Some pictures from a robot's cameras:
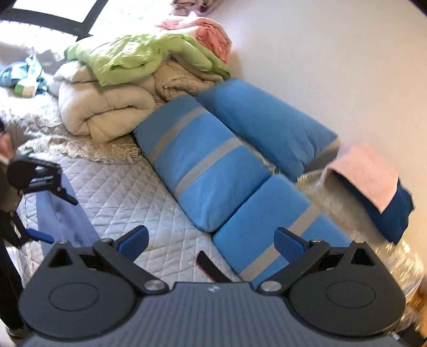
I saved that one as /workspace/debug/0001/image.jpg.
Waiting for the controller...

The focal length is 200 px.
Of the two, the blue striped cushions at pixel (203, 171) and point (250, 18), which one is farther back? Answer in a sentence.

Depth comparison of the blue striped cushions at pixel (203, 171) and point (250, 18): the farther is point (250, 18).

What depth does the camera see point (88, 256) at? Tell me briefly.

Point (88, 256) appears at a camera distance of 74 millimeters.

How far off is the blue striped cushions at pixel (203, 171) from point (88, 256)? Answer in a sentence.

The segment joining point (88, 256) and the blue striped cushions at pixel (203, 171) has a length of 656 millimeters.

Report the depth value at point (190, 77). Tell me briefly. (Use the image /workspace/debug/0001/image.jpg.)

The depth of point (190, 77) is 905 millimeters.

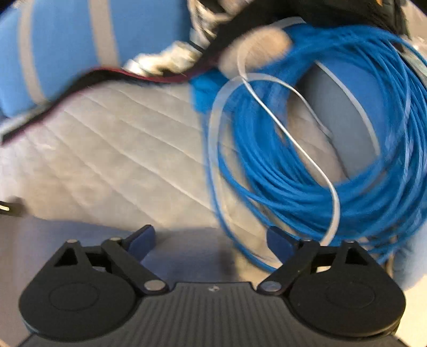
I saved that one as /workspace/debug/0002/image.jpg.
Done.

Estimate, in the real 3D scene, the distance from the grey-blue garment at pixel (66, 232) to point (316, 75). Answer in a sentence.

The estimated distance from point (316, 75) to the grey-blue garment at pixel (66, 232) is 406 millimeters.

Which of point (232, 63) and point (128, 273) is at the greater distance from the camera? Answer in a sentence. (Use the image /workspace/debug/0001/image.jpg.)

Between point (232, 63) and point (128, 273), the object deeper in the scene is point (232, 63).

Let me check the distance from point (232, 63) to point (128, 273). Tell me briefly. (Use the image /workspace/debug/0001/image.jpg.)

The distance separating point (232, 63) and point (128, 273) is roughly 1334 millimeters.

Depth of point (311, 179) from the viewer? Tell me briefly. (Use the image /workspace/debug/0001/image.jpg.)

Looking through the camera, point (311, 179) is about 663 millimeters away.

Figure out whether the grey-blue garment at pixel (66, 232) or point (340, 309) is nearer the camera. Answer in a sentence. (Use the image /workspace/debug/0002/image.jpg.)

Between point (340, 309) and the grey-blue garment at pixel (66, 232), the one that comes first in depth is point (340, 309).

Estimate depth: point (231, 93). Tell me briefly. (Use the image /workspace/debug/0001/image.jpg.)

Point (231, 93) sits 878 millimeters from the camera.

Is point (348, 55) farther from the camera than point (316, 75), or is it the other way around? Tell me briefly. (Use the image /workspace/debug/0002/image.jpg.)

For point (348, 55) versus point (316, 75), the deeper object is point (316, 75).

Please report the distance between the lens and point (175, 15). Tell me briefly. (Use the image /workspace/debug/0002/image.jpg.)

Point (175, 15) is at a depth of 285 millimeters.

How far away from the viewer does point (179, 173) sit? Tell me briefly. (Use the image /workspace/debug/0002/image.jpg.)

Point (179, 173) sits 247 millimeters from the camera.

